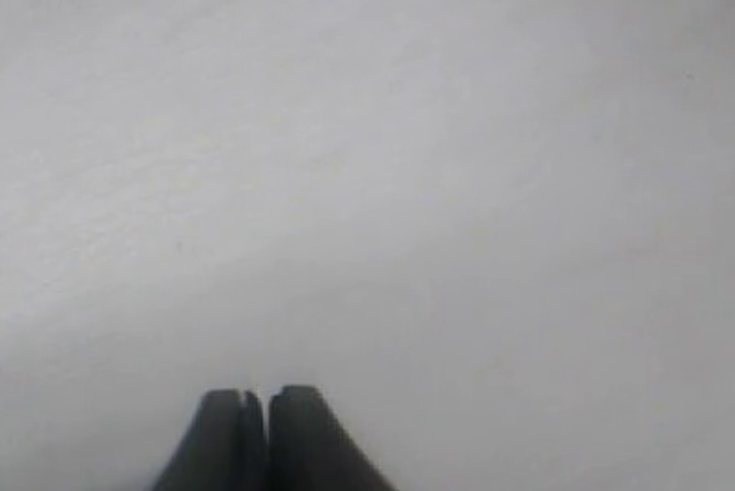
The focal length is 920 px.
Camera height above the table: 23.8 cm
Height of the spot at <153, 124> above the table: 0.0 cm
